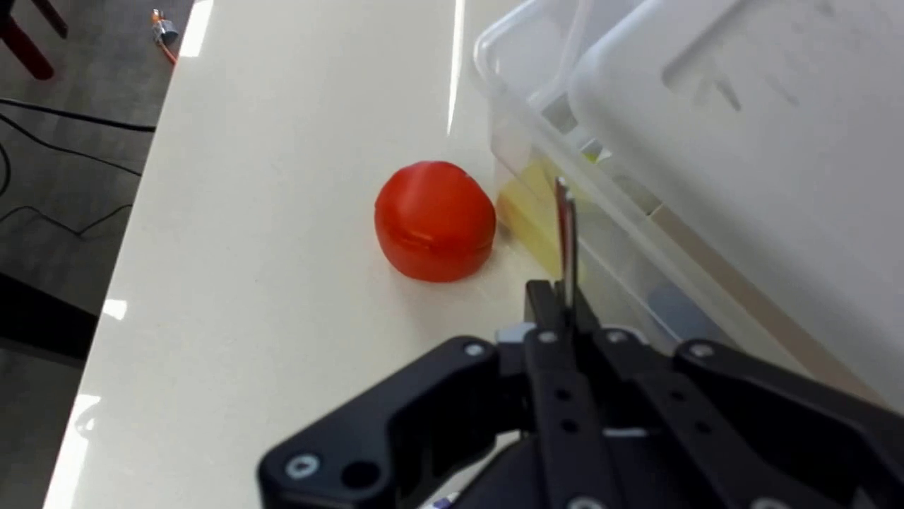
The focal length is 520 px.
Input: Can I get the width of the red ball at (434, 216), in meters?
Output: approximately 0.056 meters
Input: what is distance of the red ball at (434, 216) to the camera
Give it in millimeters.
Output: approximately 231 millimeters
